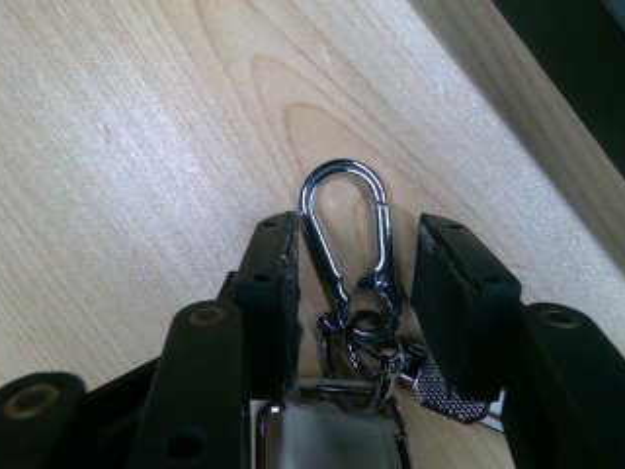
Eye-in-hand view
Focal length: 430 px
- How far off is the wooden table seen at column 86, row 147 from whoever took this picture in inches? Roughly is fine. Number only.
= 4
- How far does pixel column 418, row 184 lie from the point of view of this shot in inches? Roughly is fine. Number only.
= 4
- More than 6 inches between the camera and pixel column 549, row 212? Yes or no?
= no
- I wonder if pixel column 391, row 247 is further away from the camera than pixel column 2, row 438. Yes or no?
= yes
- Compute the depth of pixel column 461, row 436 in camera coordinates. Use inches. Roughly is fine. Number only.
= 4
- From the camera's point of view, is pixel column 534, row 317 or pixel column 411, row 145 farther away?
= pixel column 411, row 145
